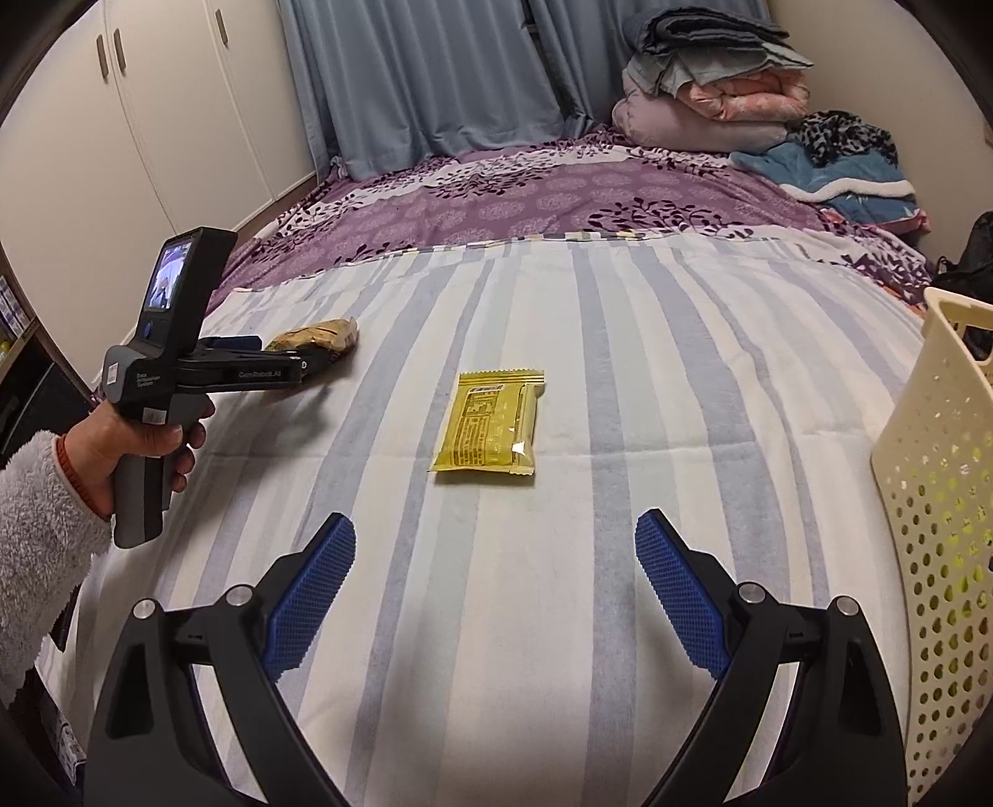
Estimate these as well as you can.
Input: Can the hand, opened 10 centimeters, get around the yellow snack packet?
Output: Yes
Input: Checking: how far is the striped sheet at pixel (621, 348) from my camera right now?
Output: 24.5 centimeters
Input: When you look at this picture and think about how far things are from the camera, which would you say is nearer, the purple floral cover or the yellow snack packet?
Output: The yellow snack packet
